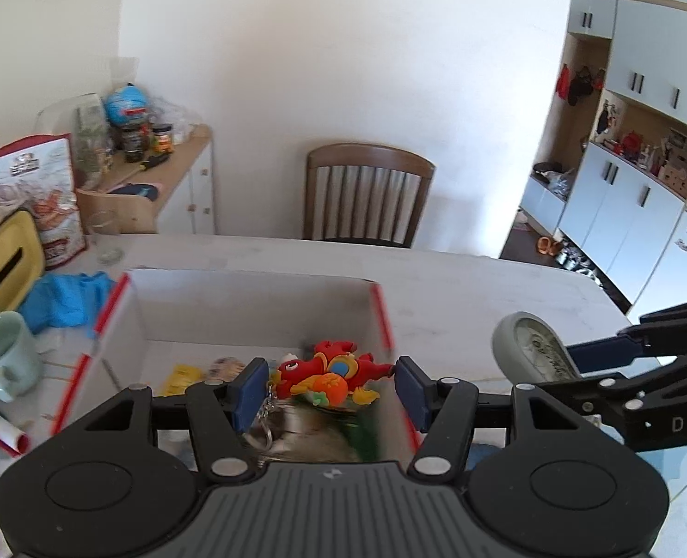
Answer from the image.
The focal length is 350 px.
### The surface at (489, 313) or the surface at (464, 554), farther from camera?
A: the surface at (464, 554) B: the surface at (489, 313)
B: the surface at (489, 313)

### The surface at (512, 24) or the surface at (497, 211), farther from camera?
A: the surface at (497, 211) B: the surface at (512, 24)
A: the surface at (497, 211)

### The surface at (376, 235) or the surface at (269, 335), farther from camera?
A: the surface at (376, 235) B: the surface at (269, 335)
A: the surface at (376, 235)

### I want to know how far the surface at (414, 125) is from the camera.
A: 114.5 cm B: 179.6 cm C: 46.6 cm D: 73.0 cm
A: 114.5 cm

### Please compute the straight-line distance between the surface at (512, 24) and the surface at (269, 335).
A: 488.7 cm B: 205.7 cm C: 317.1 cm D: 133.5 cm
D: 133.5 cm

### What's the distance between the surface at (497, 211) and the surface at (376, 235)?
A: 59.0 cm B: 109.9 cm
A: 59.0 cm

